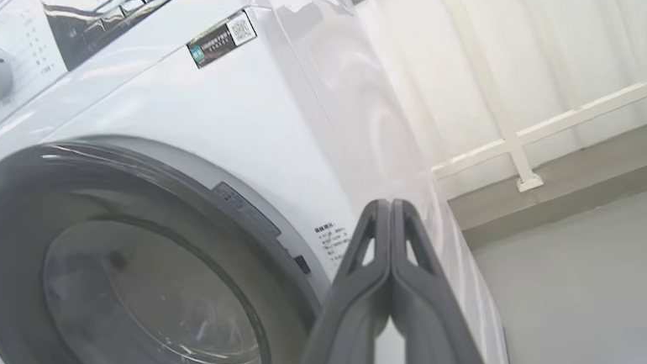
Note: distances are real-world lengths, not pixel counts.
Compute the norm of the vector from the spot at pixel (578,80) to the spot at pixel (455,158). About 39.6 cm
What's the camera depth reading for the spot at pixel (455,158)? About 116.5 cm
Is the distance from the camera to the spot at pixel (633,345) greater than the distance to the spot at pixel (303,295)? Yes
What distance is the spot at pixel (228,84) from the camera at? About 36.4 cm
Estimate the distance from the camera to the spot at pixel (374,5). About 107.0 cm
Tell me the distance from the viewpoint to the spot at pixel (502,238). About 110.4 cm
